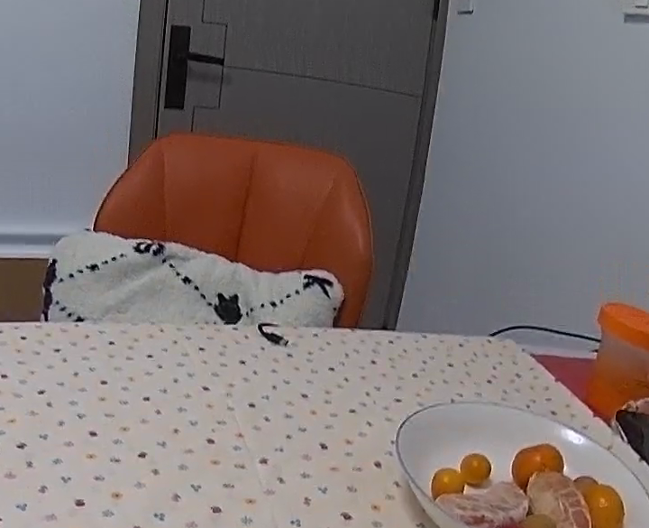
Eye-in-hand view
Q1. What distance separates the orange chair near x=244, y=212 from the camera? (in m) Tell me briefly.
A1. Approximately 1.186 meters.

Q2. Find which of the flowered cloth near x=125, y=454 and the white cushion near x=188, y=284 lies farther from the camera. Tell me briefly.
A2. Farther: the white cushion

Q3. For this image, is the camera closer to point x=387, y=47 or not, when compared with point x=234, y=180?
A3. No

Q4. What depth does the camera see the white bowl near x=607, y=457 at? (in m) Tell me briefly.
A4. Maybe 0.504 meters.

